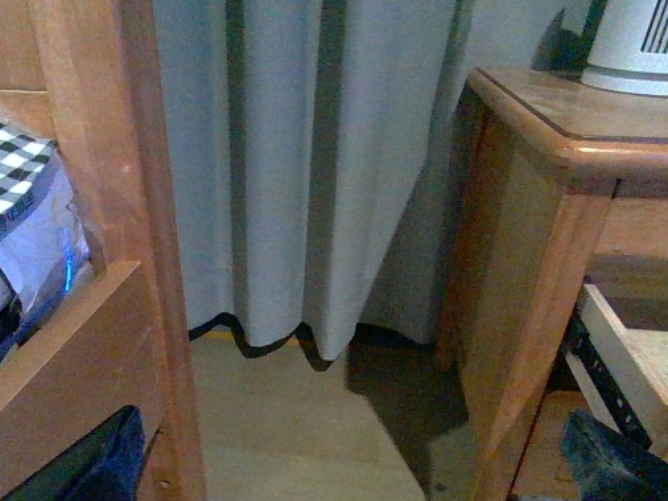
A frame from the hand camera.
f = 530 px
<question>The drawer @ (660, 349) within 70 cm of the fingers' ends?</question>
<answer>yes</answer>
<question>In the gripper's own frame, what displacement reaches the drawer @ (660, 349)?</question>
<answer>right by 28.5 cm, then down by 16.7 cm, then forward by 28.0 cm</answer>
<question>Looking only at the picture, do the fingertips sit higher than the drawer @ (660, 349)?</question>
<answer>no</answer>
